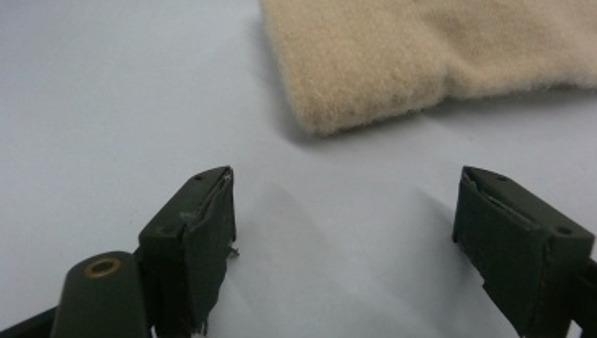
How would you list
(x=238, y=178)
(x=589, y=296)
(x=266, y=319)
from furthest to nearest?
(x=238, y=178), (x=266, y=319), (x=589, y=296)

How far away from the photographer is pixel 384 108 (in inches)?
4.42

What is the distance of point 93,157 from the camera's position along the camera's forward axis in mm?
123

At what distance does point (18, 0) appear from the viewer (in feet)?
0.553

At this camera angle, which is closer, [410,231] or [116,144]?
[410,231]

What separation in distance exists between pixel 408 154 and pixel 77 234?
10.7cm

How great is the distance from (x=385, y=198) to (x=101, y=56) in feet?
0.415

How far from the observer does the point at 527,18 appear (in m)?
0.113

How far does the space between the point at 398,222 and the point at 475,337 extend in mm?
36

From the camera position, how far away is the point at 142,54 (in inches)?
5.80

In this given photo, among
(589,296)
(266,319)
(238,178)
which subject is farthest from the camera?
(238,178)

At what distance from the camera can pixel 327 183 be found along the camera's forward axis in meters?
0.113

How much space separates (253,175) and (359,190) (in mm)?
35

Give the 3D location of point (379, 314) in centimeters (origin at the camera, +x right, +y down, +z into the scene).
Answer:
(2.2, 3.9, 9.3)

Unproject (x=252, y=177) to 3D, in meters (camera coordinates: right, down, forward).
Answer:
(-0.015, 0.003, 0.116)

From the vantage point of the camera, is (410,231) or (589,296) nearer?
(589,296)

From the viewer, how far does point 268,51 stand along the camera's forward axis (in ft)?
0.475

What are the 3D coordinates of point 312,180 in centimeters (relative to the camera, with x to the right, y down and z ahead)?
(0.5, 0.4, 11.4)

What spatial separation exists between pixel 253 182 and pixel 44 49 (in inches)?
4.39

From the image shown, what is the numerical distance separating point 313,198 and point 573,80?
93mm

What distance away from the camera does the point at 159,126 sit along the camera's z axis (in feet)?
0.420

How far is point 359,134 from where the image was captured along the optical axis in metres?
0.122

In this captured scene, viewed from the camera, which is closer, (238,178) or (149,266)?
(149,266)
